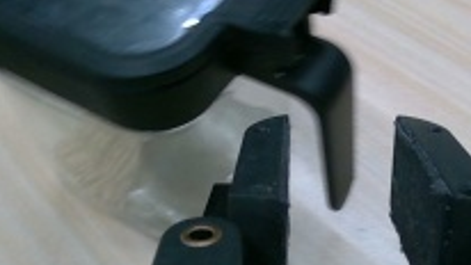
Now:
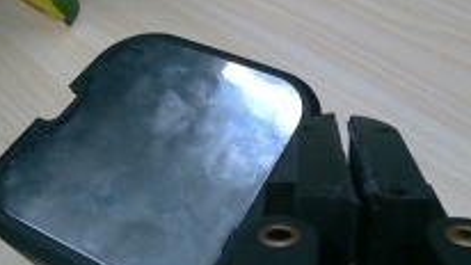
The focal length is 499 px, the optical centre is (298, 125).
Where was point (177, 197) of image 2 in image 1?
out of view
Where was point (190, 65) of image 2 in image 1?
out of view
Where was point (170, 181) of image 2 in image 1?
out of view
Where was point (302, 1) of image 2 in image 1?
out of view
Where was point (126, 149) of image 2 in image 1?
out of view
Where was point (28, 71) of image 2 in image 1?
out of view
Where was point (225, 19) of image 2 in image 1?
out of view
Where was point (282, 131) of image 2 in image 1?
out of view
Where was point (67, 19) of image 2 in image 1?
out of view
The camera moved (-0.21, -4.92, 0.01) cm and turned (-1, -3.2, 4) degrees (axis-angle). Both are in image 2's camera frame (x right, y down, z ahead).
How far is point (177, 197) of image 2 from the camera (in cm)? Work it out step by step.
In image 1: out of view, so can't triangulate
Depth ≈ 11.8 cm
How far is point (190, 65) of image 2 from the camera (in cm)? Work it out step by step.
In image 1: out of view, so can't triangulate
Depth ≈ 14.4 cm
